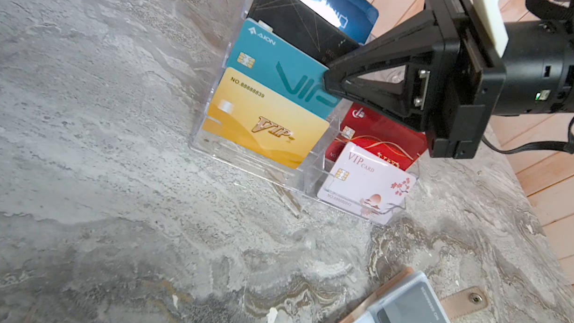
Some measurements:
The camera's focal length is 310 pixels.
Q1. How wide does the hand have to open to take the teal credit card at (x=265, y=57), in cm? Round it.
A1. 3

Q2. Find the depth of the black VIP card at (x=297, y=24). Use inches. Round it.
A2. 9

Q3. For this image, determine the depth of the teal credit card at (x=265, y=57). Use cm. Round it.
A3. 22

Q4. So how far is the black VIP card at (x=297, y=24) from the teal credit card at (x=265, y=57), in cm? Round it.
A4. 3

